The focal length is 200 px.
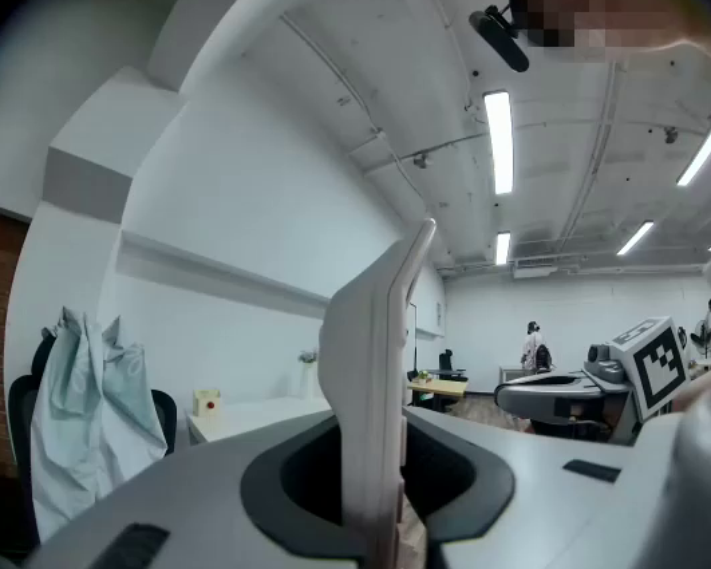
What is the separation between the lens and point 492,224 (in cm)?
327.0

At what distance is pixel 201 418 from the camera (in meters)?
0.634

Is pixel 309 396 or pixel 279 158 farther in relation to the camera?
pixel 279 158

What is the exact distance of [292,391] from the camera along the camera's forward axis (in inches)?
52.37

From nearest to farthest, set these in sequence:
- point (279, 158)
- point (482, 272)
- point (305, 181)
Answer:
point (279, 158) → point (305, 181) → point (482, 272)

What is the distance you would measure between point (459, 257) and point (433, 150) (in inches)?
130.10

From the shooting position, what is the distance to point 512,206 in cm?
281.6

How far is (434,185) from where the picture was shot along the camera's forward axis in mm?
2707

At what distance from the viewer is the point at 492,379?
3903mm

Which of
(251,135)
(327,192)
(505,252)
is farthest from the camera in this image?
(505,252)

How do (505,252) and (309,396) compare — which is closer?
(309,396)

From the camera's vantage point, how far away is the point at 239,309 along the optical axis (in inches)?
44.96

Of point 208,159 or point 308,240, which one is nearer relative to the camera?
point 208,159

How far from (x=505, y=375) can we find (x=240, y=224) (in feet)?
16.854

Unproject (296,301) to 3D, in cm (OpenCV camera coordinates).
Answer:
(-45.5, 13.0, 152.8)

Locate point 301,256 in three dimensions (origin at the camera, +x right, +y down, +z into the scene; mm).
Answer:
(-378, -201, 1412)

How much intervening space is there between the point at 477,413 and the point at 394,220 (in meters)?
3.730

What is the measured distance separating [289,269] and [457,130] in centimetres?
222.0

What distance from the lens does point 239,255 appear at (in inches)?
40.68

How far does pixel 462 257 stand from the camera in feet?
14.834

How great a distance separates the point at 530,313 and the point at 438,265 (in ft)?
8.766

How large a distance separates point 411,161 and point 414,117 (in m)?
0.607

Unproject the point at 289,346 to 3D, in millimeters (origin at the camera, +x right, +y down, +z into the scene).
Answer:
(-484, 444, 1401)
